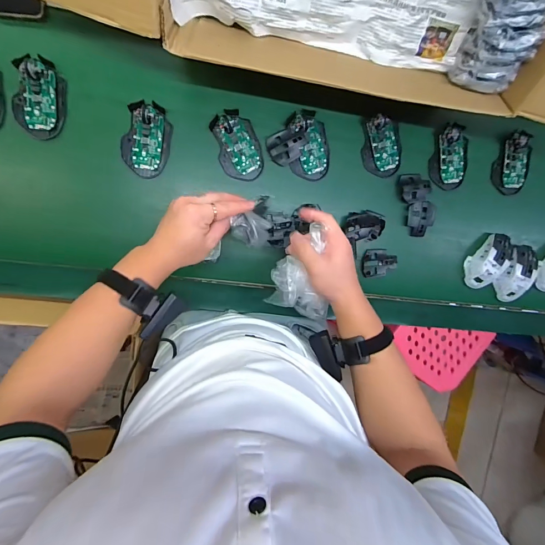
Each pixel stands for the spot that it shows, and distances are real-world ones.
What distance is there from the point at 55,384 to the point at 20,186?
0.38 meters

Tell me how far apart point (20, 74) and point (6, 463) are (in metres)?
0.53

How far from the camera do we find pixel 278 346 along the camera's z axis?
0.41m

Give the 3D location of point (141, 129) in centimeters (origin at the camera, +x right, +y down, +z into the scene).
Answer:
(-21.0, -23.0, 52.1)

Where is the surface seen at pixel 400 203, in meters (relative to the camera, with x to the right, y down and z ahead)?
(0.238, -0.128, 0.605)

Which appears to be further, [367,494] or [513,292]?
[513,292]

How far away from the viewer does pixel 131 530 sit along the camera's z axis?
0.631ft

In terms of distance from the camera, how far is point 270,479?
245 mm

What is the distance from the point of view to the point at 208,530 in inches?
8.02

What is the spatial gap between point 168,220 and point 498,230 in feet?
2.06

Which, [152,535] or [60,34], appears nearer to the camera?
[152,535]

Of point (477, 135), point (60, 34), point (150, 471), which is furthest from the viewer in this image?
point (477, 135)

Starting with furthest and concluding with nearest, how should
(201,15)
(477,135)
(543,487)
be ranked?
(543,487) > (477,135) > (201,15)

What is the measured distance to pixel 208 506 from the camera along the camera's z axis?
0.713 ft

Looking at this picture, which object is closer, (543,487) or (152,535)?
(152,535)

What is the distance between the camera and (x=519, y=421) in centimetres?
148.7

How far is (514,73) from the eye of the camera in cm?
45.5

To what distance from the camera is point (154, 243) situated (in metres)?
0.41

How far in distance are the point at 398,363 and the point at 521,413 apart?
1528 millimetres

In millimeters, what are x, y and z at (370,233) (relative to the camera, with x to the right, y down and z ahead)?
(182, -73, 604)

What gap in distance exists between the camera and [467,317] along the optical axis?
2.196ft

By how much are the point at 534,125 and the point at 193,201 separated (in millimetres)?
632

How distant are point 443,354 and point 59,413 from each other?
0.99m
